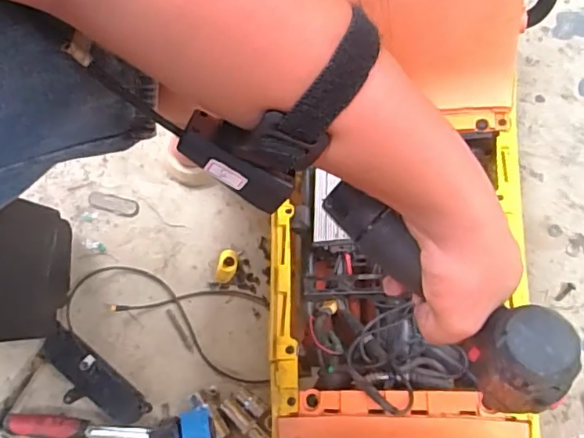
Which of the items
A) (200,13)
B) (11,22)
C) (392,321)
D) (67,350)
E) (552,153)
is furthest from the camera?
(552,153)

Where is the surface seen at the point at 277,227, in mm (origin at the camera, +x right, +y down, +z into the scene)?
(-17, 10, 631)

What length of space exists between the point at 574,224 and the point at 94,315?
661 millimetres

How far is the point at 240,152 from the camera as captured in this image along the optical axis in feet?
0.989

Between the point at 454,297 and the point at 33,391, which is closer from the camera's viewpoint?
the point at 454,297

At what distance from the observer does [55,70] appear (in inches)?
12.34

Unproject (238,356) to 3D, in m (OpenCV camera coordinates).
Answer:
(-0.070, 0.180, 0.719)

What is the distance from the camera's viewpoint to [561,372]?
1.007ft

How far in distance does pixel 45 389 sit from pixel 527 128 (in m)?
0.746

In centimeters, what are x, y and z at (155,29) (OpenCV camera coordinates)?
(-5.6, -7.7, 22.4)

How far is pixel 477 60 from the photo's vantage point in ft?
1.904

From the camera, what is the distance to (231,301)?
0.733m

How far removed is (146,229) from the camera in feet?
2.466

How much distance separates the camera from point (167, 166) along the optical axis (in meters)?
0.761

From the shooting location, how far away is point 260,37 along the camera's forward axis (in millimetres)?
226

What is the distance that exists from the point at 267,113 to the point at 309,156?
0.033 meters

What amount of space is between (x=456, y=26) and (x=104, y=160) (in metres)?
0.498

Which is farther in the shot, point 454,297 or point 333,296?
point 333,296

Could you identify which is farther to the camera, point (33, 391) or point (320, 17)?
point (33, 391)

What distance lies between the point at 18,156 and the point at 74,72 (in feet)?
0.316

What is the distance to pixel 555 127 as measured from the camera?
30.71 inches

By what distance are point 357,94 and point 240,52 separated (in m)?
0.057

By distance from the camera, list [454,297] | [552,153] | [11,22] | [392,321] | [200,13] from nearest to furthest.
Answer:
[200,13], [11,22], [454,297], [392,321], [552,153]
